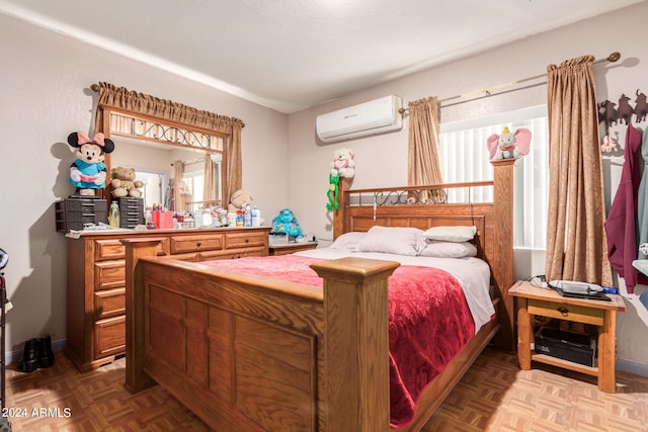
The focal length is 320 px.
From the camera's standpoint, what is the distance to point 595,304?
1.91m

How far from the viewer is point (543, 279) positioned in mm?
2486

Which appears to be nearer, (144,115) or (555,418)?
(555,418)

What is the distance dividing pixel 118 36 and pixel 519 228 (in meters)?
3.72

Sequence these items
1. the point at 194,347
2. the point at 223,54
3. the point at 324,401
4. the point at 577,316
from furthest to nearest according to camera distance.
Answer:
the point at 223,54 → the point at 577,316 → the point at 194,347 → the point at 324,401

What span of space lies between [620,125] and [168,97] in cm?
381

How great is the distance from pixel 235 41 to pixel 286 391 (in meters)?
2.69

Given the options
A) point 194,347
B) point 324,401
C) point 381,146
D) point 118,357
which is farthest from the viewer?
point 381,146

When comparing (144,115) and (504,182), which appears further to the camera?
(144,115)

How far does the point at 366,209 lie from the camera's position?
3.46m

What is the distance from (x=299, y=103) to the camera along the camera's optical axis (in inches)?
162

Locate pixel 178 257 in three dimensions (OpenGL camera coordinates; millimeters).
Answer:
(-1251, -357, -2742)

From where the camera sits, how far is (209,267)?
1564mm

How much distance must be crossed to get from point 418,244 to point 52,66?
3.28 metres

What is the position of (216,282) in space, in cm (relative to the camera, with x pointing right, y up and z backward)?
(-47, -29, -139)

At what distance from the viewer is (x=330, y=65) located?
3102 mm

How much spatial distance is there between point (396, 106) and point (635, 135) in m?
1.86

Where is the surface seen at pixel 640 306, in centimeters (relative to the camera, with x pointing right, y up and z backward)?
(218, -62, -219)

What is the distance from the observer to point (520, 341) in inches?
86.5

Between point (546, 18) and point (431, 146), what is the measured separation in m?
1.23

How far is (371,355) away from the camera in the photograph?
859 mm

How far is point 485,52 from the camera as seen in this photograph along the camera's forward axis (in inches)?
112

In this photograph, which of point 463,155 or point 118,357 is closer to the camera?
point 118,357
